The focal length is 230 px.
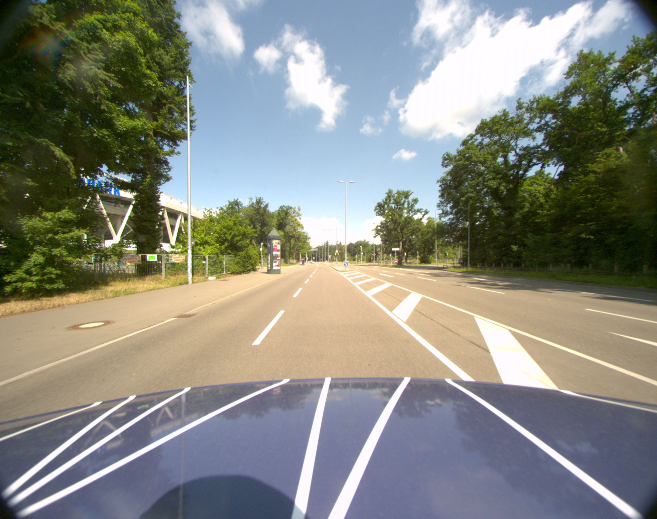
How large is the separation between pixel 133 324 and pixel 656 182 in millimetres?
26873

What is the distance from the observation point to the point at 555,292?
419 inches

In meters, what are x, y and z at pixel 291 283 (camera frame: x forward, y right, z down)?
(16.99, -2.71, 1.76)

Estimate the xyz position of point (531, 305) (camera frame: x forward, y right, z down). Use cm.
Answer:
(786, 681, 154)

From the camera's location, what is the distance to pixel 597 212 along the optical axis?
1968cm

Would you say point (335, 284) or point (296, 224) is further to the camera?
point (296, 224)

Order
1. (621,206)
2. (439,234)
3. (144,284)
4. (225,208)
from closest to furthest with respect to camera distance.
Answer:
1. (144,284)
2. (621,206)
3. (439,234)
4. (225,208)

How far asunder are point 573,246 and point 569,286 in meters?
10.4

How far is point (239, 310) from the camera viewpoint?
27.3 feet

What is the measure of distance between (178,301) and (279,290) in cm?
483

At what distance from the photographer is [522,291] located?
10904 mm

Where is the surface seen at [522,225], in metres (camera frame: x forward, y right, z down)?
(26.84, 22.12, -3.87)

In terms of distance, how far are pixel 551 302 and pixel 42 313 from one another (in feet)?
56.9

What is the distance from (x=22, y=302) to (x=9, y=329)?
14.0ft

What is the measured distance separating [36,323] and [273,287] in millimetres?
9777

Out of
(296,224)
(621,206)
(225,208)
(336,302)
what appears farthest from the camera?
(296,224)

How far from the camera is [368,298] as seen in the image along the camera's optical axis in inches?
392

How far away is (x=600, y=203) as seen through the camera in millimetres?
20577

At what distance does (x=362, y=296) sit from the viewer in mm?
10644

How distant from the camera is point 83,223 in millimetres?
12583

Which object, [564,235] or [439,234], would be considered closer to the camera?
[564,235]

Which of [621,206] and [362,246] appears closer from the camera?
[621,206]

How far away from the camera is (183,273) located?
63.2 ft
